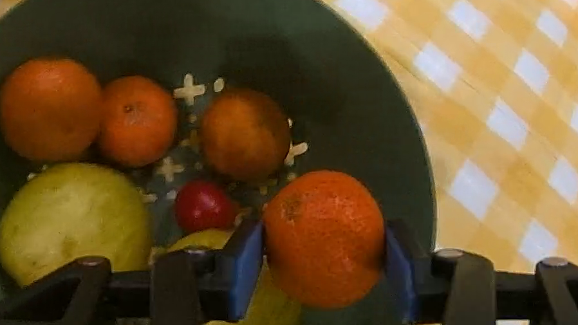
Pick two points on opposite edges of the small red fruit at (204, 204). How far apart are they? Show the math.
Physical size: about 2.8 cm
Edge pixels: (173, 209), (233, 201)
Size in pixels = sqrt((233 - 173)^2 + (209 - 201)^2) = 61 px
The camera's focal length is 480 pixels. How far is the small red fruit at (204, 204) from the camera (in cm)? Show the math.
Distance from the camera = focal length * physical size / size in pixels = 480 * 2.8 / 61 = 22.0 cm
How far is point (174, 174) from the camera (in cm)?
23.5
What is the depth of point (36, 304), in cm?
6.9
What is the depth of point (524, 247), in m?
0.28
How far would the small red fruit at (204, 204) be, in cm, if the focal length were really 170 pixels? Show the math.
Distance from the camera = focal length * physical size / size in pixels = 170 * 2.8 / 61 = 7.8 cm
